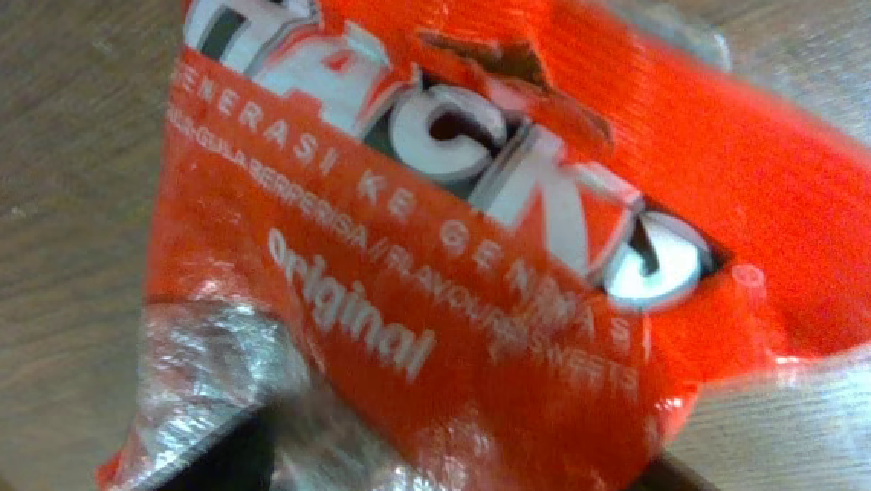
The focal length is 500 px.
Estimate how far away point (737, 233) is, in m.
0.077
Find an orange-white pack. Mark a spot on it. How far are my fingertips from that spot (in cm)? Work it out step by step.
Where the fingertips would meet: pixel (423, 431), depth ≈ 9.5 cm
Orange-white pack: pixel (543, 228), depth ≈ 7.0 cm
Forward = object depth - fingertip depth = 7.0 - 9.5 = -2.5 cm
Right of the fingertips ≈ 1.7 cm
Down from the fingertips ≈ -3.8 cm
Distance = √(forward² + right² + down²) = √((-2.5)² + 1.7² + (-3.8)²) = 4.9 cm
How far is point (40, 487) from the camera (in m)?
0.180
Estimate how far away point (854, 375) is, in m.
0.093
